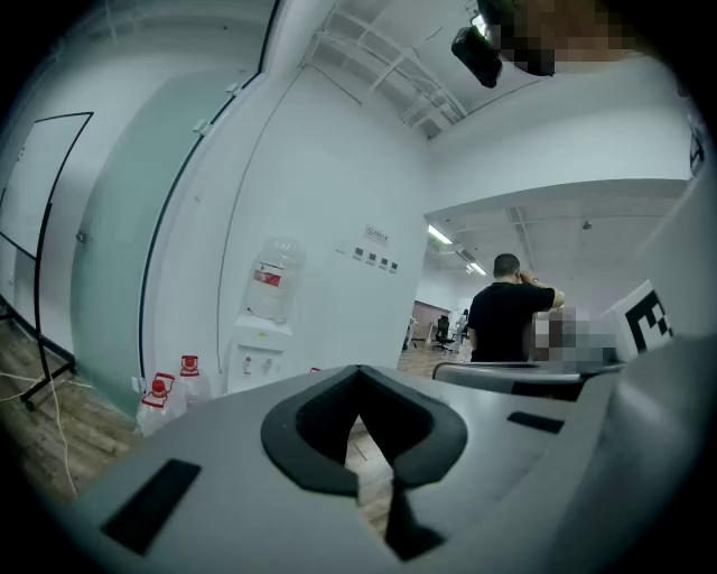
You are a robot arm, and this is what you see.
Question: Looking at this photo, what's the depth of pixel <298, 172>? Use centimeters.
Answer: 99.5

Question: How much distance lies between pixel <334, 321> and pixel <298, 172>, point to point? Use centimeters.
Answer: 108.2

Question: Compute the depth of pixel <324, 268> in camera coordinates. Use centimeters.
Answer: 114.7

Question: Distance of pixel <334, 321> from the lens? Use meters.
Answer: 1.210

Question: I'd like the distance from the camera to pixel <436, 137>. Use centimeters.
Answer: 167.6

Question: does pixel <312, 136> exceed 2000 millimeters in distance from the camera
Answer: no

